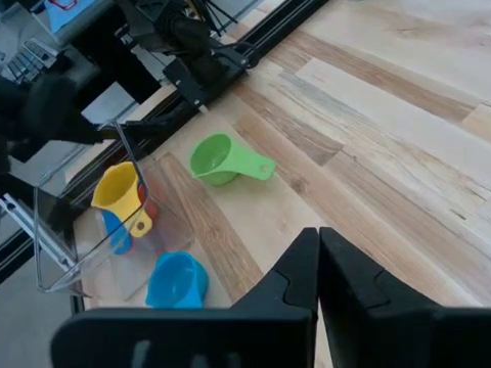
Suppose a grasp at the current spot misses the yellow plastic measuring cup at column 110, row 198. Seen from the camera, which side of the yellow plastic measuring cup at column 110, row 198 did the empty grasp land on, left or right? right
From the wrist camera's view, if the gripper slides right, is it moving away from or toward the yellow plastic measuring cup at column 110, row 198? away from
